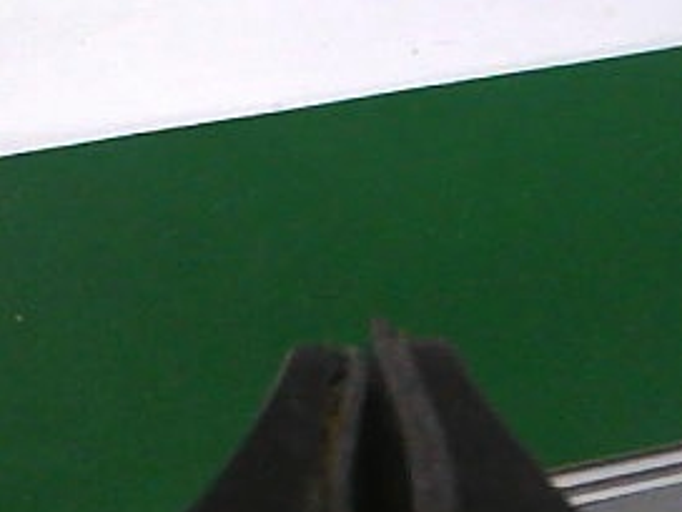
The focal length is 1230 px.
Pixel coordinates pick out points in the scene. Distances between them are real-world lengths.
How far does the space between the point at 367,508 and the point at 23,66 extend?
45.2 cm

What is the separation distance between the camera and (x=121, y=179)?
0.399 metres

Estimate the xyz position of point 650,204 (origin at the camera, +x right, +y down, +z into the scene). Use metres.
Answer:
(0.099, -0.016, 0.391)

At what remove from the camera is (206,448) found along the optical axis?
0.340 m

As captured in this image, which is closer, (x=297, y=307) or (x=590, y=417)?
(x=590, y=417)

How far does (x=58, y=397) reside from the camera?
35.0cm

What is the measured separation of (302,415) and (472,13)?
1.550 feet

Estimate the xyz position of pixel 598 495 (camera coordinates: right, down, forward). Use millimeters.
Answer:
(71, 65, 345)

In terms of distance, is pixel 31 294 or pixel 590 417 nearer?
pixel 590 417

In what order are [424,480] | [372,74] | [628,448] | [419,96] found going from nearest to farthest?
1. [424,480]
2. [628,448]
3. [419,96]
4. [372,74]

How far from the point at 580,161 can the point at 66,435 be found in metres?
0.183

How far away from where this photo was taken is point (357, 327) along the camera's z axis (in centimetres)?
36.4

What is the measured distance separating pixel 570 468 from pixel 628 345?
44 mm

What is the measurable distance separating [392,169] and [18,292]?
0.403ft

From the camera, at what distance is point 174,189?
0.396 metres

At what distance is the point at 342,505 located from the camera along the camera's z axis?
87 millimetres

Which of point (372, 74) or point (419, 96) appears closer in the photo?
point (419, 96)

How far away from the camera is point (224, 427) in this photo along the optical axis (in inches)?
13.54

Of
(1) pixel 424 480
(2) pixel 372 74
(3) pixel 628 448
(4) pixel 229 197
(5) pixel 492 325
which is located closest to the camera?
(1) pixel 424 480

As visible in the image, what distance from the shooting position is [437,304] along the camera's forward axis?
368 mm

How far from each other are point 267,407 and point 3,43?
0.468m

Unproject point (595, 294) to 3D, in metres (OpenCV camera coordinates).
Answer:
(0.076, 0.011, 0.370)

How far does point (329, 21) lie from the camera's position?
54.8cm
